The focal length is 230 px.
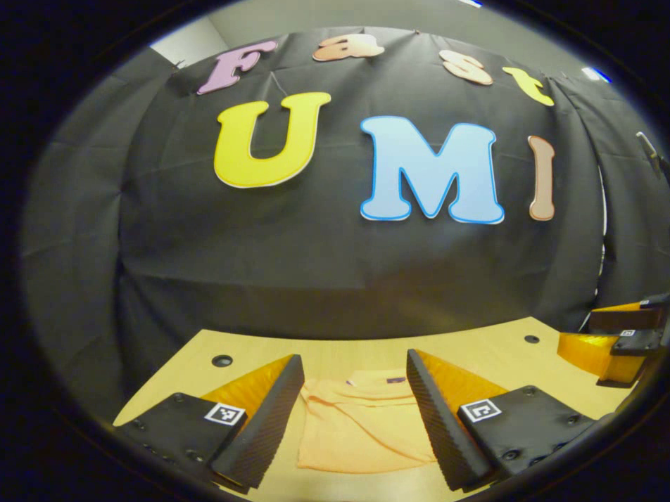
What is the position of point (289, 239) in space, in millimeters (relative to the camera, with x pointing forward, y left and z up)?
(566, 116, 34)

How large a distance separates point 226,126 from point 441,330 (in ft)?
3.246

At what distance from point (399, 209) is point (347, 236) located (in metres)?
0.152

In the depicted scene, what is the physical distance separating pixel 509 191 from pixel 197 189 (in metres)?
0.945

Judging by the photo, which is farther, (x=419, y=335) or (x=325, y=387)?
(x=419, y=335)

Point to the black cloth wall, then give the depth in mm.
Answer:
(326,259), 564 mm

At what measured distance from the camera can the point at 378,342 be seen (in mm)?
562

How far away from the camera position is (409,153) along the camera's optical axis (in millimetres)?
518

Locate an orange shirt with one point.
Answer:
(361,431)

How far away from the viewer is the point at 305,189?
55.5cm

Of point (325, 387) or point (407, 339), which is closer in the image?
point (325, 387)

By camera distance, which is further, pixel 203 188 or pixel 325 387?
pixel 203 188

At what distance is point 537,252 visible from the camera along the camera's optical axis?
523mm

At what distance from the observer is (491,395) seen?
2.38 inches

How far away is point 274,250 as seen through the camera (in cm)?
56.9

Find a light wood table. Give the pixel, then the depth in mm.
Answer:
(340,350), 534 mm

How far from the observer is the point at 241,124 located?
0.560 metres

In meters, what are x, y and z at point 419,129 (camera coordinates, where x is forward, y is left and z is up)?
(0.514, -0.228, 0.393)

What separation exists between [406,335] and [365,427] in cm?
36.0

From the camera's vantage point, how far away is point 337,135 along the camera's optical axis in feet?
1.763
